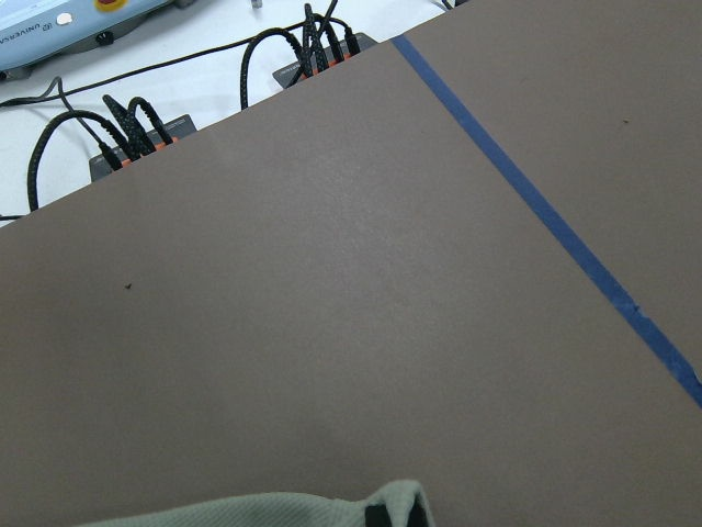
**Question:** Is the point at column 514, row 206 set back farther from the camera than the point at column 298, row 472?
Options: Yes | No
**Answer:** Yes

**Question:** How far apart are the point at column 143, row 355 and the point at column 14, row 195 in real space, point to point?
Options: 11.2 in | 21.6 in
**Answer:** 11.2 in

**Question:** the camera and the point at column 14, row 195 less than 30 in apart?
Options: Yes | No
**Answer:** Yes

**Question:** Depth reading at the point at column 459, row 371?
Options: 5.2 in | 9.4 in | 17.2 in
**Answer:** 9.4 in

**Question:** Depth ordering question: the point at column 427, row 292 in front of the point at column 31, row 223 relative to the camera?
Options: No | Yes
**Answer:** Yes

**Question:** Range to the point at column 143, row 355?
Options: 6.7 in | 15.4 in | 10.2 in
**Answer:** 10.2 in

